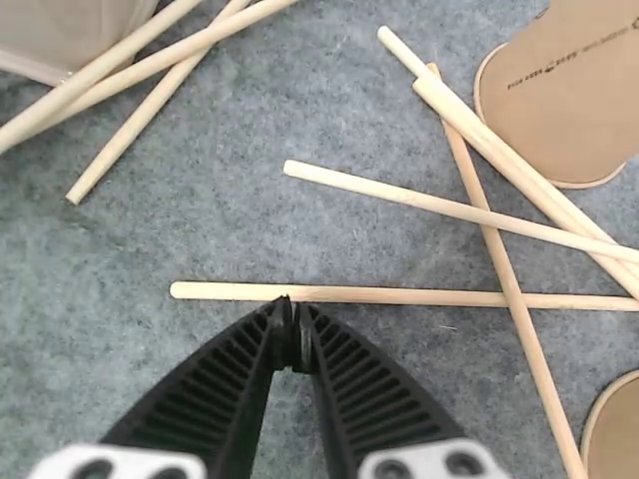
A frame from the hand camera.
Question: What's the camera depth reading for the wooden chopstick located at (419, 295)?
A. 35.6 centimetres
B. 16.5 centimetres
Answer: B.

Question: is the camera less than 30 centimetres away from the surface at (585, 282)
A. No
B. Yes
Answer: B.

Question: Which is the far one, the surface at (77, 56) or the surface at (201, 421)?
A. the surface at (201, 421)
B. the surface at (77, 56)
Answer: B.

